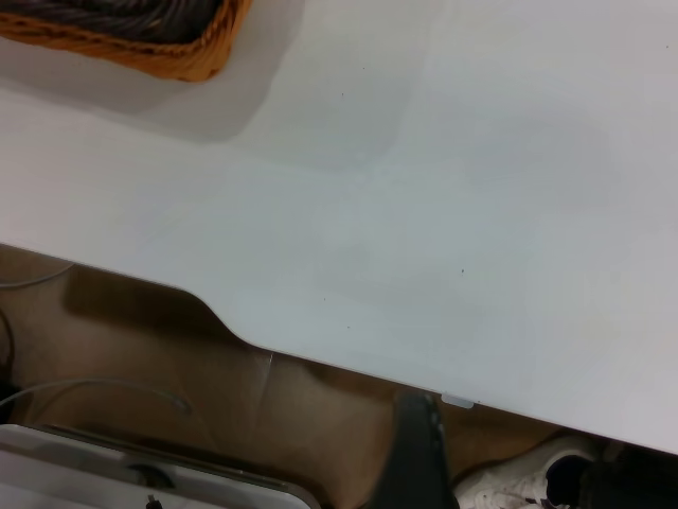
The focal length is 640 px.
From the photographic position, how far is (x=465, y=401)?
0.436 m

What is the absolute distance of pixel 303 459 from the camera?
1.210 meters

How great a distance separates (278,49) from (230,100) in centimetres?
5.0

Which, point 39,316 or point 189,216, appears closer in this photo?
point 189,216

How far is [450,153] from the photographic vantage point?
0.447 metres

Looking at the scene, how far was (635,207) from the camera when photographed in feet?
1.445

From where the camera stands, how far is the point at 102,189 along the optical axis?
44.9 centimetres

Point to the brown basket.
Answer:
[160,54]

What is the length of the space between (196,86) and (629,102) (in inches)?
11.89

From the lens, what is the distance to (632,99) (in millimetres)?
450

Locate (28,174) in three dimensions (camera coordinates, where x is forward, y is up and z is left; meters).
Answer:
(0.450, 0.059, 0.211)

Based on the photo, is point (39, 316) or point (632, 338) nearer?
point (632, 338)

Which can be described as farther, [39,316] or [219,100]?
[39,316]

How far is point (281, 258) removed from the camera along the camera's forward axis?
1.446 ft

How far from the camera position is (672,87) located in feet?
1.476

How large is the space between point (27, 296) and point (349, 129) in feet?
3.337

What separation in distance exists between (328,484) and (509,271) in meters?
0.877

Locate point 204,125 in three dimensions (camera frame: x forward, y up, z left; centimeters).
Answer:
(45.4, 9.4, 9.0)
